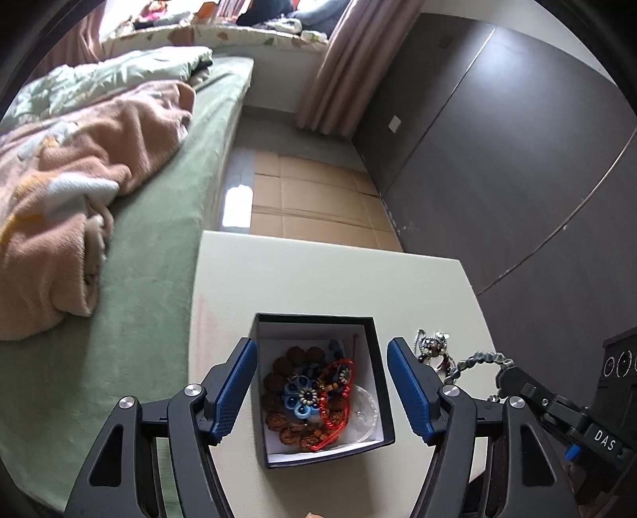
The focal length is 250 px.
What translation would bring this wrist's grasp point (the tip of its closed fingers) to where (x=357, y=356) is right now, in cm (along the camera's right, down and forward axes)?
(3.5, 3.9, 8.7)

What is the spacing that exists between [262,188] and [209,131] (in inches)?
24.48

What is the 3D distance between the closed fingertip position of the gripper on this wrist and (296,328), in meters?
0.079

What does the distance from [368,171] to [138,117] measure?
1375 millimetres

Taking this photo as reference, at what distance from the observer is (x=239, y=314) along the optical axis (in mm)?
232

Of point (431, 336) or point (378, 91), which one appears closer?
point (431, 336)

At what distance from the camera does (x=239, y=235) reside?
11.14 inches

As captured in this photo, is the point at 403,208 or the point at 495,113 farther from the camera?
the point at 403,208

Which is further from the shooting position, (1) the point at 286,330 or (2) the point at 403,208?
(2) the point at 403,208

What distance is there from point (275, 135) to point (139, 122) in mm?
1247

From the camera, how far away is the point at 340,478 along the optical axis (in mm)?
171

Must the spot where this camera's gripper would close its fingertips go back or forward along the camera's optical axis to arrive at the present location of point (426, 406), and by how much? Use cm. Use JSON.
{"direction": "back", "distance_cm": 6.0}

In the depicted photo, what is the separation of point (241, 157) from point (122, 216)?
39.99 inches

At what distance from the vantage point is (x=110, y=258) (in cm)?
20.0

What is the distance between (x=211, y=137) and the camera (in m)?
0.395

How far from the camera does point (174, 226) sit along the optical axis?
257mm

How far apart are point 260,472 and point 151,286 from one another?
0.677 feet

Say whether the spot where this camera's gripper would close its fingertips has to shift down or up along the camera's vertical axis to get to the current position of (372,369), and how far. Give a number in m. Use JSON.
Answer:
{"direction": "down", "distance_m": 0.045}

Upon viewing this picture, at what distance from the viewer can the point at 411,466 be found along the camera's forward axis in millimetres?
194

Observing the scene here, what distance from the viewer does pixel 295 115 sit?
4.579ft

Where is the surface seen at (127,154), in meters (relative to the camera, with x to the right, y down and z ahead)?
(-0.275, -0.175, 0.235)

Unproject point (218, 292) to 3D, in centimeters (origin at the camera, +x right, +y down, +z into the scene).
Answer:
(-10.4, 1.6, 23.6)

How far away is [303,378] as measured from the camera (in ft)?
0.659

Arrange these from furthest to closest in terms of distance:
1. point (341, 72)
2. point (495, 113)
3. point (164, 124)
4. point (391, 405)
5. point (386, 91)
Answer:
point (386, 91) → point (341, 72) → point (495, 113) → point (164, 124) → point (391, 405)

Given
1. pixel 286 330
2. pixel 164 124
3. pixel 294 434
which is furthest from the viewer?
pixel 164 124

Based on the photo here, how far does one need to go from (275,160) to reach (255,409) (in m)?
1.242

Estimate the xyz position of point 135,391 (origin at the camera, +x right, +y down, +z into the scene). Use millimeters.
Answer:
(-163, 101, 153)
